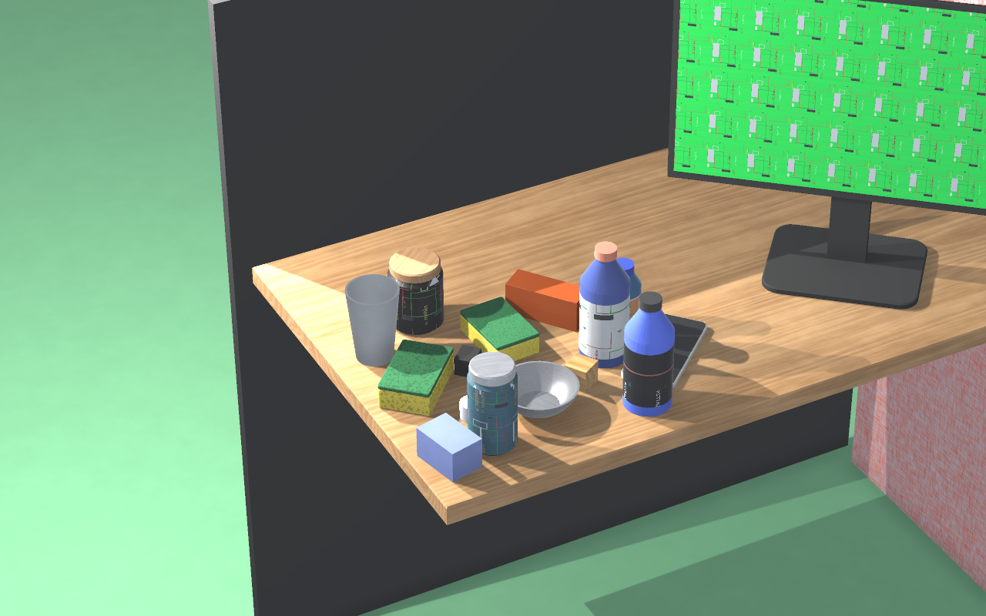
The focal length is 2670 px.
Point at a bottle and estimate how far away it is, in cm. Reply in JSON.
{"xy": [648, 359], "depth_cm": 346.5}
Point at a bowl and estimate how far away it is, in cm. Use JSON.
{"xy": [544, 388], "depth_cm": 356.0}
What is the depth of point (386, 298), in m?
3.61
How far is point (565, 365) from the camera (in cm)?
355.7
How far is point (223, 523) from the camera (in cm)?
454.6
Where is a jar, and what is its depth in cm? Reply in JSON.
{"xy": [493, 402], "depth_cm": 339.5}
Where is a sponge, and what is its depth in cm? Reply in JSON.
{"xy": [500, 329], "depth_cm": 362.5}
